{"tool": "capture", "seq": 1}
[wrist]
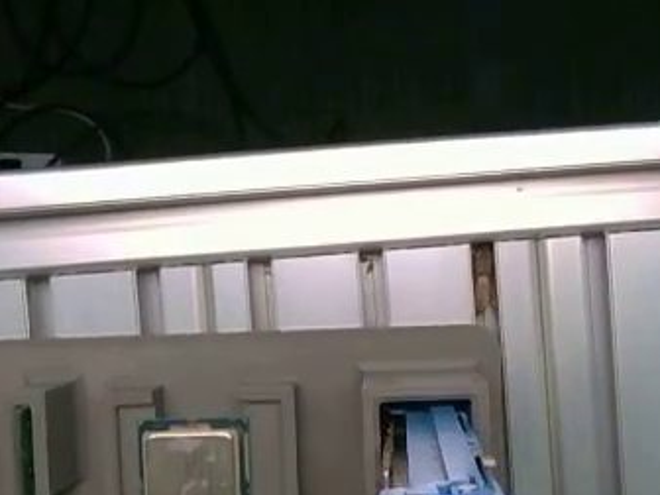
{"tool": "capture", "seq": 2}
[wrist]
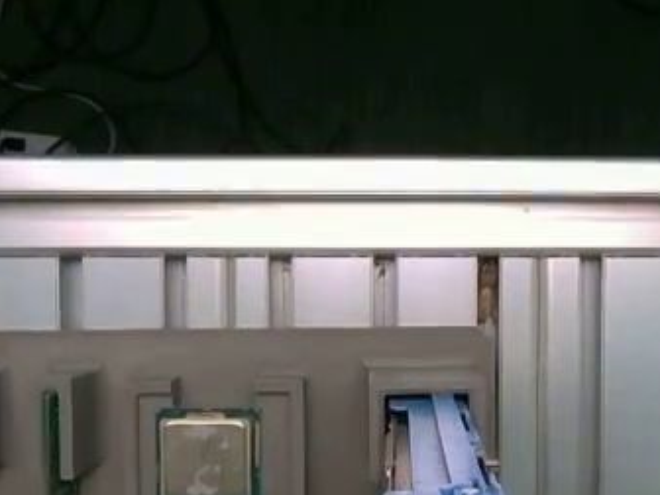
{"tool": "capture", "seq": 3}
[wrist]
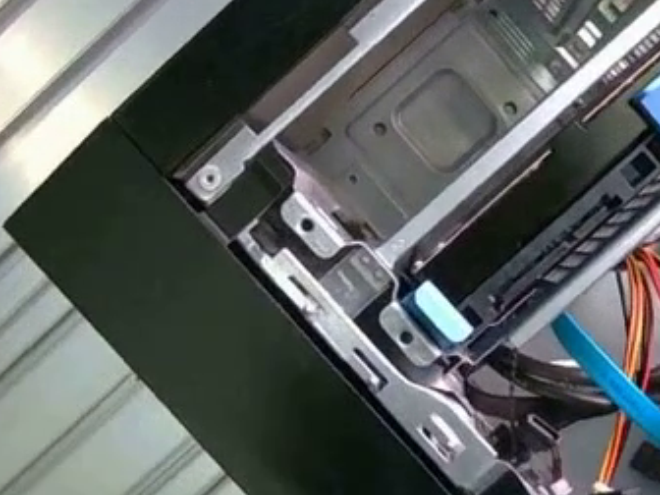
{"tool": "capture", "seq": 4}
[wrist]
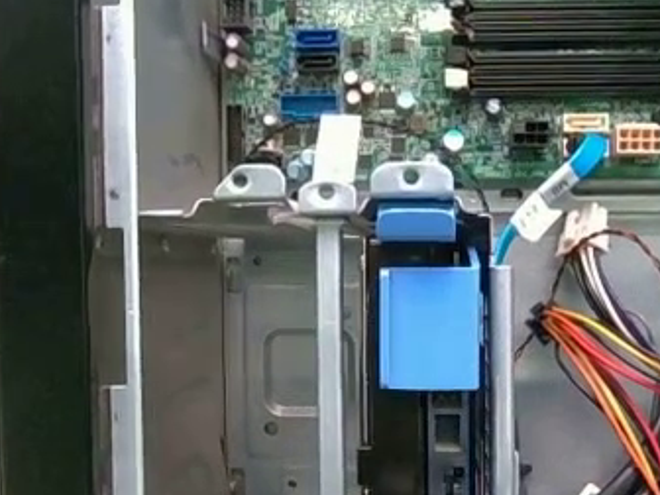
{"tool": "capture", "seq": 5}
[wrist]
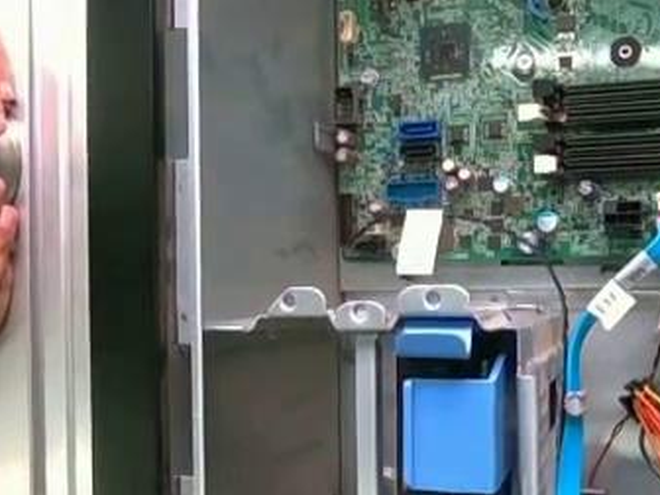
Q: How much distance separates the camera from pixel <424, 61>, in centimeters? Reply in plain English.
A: Estimated at 32.8cm.
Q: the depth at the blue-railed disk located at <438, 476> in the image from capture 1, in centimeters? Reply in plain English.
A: Approximately 17.0cm.
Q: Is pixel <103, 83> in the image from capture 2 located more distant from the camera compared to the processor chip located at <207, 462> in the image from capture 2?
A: yes
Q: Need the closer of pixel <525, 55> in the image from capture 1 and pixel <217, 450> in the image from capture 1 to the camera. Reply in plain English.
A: Pixel <217, 450> in the image from capture 1 sits closer.
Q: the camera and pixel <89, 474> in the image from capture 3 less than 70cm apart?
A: yes
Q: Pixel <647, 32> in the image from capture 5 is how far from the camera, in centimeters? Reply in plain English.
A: 29.6cm.
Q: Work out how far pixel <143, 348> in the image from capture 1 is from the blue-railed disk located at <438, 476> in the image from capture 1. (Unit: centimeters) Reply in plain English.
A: That's roughly 13.6cm.
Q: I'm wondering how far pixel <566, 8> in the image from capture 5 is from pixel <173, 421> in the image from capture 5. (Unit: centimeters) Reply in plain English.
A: About 22.5cm apart.
